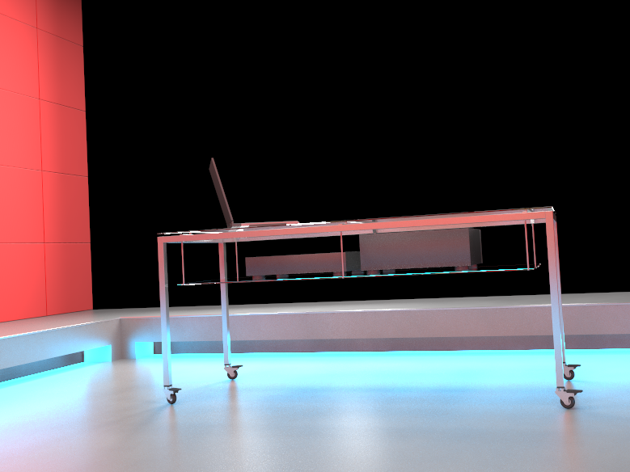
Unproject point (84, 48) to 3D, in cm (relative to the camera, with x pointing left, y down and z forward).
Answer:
(175, -143, 553)

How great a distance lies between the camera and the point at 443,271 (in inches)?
106

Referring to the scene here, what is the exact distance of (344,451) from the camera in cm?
207

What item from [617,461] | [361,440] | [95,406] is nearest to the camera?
[617,461]

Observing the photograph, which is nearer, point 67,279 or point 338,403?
point 338,403

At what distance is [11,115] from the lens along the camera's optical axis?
4.80 metres

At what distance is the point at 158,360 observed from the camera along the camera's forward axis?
168 inches

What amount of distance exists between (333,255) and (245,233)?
0.36m

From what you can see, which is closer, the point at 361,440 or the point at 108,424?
the point at 361,440

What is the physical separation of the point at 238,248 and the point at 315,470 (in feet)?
10.7

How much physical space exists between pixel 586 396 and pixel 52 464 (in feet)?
5.93

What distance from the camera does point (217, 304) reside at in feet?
16.8

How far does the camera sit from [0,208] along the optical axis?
15.3 ft

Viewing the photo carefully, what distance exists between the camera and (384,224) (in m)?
2.62

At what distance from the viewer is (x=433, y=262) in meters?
2.72

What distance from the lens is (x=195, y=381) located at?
3.43 meters

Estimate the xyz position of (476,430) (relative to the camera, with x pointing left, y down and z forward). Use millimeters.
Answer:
(-499, 600, 2202)

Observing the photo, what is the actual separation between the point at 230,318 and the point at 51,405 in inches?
51.4

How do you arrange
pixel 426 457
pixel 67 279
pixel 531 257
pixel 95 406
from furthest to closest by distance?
pixel 67 279
pixel 531 257
pixel 95 406
pixel 426 457

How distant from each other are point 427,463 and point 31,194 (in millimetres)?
3857

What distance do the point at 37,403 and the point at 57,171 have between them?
2.46 metres

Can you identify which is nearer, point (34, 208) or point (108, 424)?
point (108, 424)

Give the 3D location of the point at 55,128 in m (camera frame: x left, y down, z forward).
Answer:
(1.85, -0.77, 5.19)
